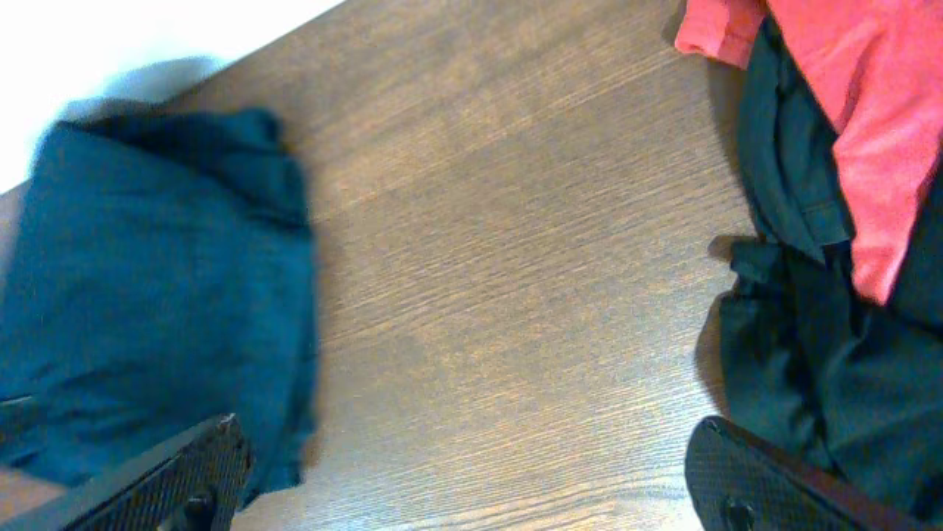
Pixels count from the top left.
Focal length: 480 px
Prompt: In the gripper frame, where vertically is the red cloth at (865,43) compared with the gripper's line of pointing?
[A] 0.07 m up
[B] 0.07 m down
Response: [A] 0.07 m up

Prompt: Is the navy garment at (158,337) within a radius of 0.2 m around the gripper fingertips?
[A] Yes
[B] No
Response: [B] No

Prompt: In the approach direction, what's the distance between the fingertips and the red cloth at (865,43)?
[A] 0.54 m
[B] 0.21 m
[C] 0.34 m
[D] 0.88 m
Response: [B] 0.21 m

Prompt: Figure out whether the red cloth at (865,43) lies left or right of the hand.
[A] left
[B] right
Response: [B] right

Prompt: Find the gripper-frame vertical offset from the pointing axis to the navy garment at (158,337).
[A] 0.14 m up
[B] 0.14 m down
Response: [B] 0.14 m down

